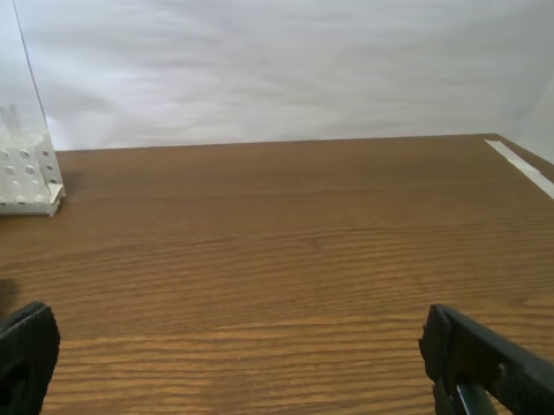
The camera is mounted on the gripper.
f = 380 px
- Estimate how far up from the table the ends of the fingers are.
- 0.173 metres
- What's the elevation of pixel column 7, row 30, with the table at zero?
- 0.177 metres
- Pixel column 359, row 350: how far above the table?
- 0.000 metres
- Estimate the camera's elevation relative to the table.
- 0.251 metres
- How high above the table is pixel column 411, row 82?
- 0.097 metres
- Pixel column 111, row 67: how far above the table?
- 0.126 metres
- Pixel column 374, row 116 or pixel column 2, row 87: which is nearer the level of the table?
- pixel column 374, row 116
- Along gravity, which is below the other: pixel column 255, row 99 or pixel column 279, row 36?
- pixel column 255, row 99
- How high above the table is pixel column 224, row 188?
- 0.000 metres
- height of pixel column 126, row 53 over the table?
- 0.145 metres
